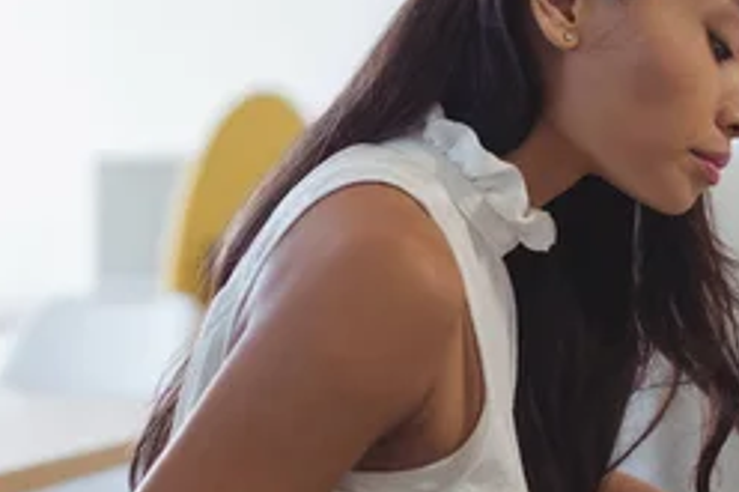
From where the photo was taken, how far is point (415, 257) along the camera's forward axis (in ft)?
3.50

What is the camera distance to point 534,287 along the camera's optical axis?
4.39 ft

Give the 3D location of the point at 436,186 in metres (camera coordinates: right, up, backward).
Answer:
(0.04, 0.04, -1.16)

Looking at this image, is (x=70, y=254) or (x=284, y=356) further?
(x=70, y=254)

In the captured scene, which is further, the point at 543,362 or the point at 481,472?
the point at 543,362

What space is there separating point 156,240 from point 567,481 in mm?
4593

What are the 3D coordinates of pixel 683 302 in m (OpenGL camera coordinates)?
(0.23, -0.04, -1.40)

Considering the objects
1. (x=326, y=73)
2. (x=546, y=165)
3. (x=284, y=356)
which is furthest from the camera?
(x=326, y=73)

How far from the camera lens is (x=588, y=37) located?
46.3 inches

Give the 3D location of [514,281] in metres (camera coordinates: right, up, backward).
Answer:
(0.10, -0.03, -1.34)

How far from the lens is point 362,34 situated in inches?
238

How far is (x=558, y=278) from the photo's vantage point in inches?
53.5

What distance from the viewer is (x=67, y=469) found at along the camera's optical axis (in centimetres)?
227

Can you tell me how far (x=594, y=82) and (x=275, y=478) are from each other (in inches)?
13.5

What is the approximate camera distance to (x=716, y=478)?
1.62 meters

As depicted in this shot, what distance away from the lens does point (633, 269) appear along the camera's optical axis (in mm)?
1390

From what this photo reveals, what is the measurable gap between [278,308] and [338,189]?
0.12 metres

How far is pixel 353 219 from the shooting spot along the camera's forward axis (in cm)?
108

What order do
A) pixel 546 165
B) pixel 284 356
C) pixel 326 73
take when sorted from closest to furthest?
pixel 284 356 < pixel 546 165 < pixel 326 73

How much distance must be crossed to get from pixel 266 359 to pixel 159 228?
489 cm

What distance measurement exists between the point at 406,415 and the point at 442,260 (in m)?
0.09

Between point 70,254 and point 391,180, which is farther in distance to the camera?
point 70,254

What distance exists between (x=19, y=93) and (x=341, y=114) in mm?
5605
